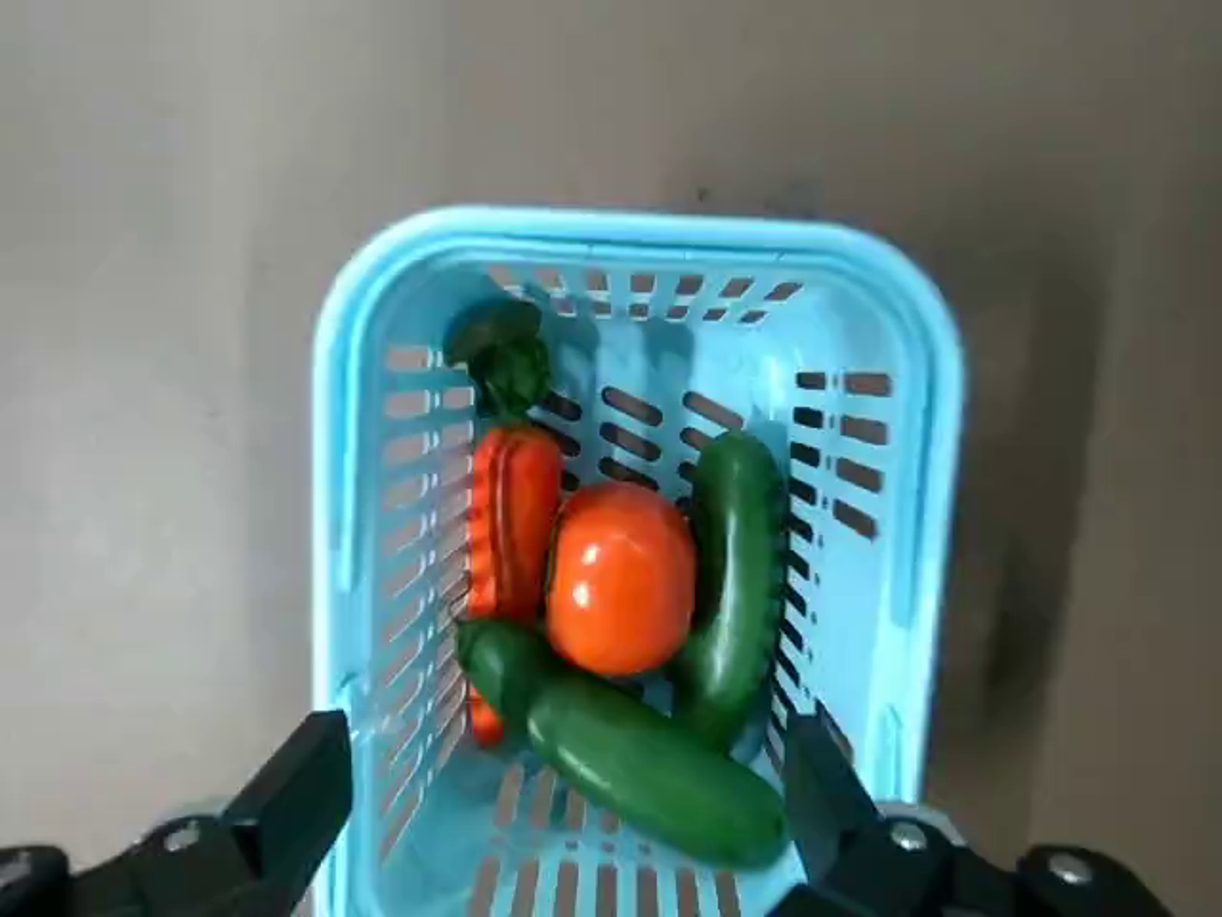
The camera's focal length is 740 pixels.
The physical length of the green cucumber seen at <638, 765> comes to roughly 0.166 meters.
The green cucumber seen at <638, 765> measures 0.046 meters across.
The z-distance from the camera to the green cucumber seen at <638, 765> is 0.316 meters.
A grasp on the tomato seen at <621, 593> requires a jaw opening of about 0.063 meters.
Measured from the camera, the tomato seen at <621, 593> is 0.314 meters away.
